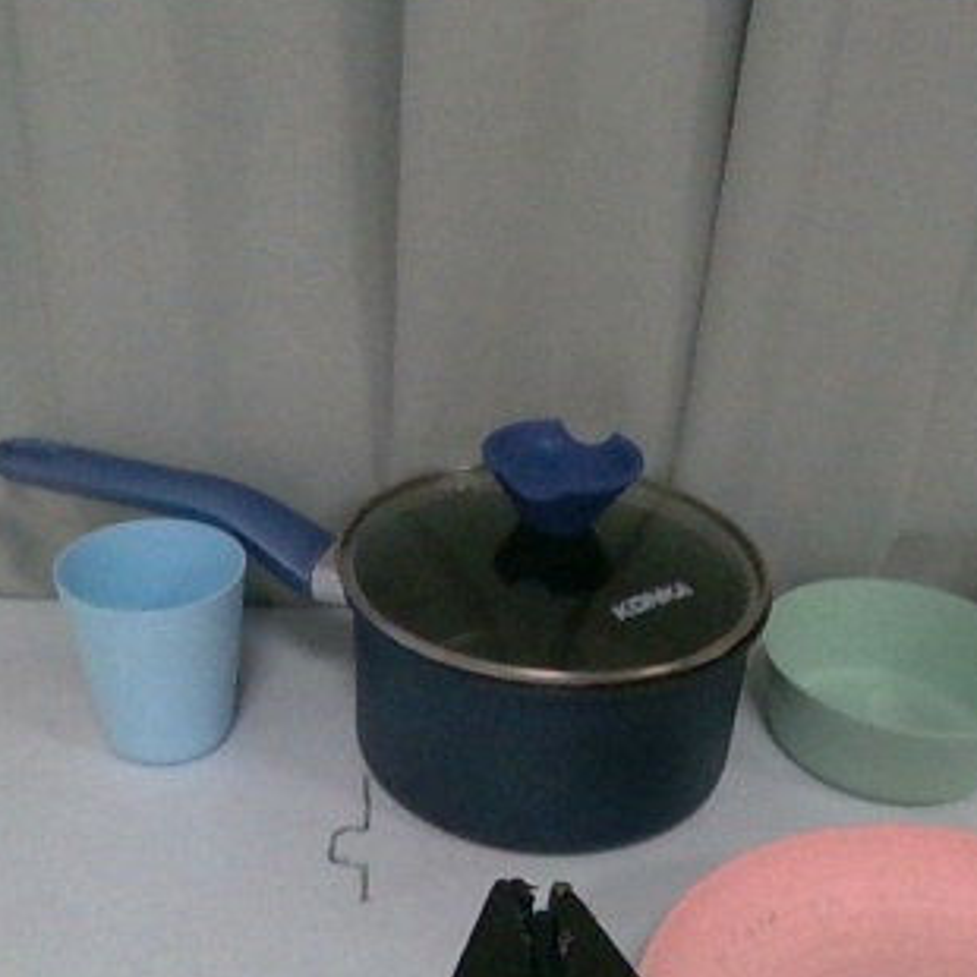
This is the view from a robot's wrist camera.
**Question:** Is the pale blue cup too wide relative to a 33 mm gripper opening? Return a boolean.
**Answer:** True

**Question:** Would the pale blue cup need to be nudged right or left to be horizontally centred in the image?
**Answer:** Right.

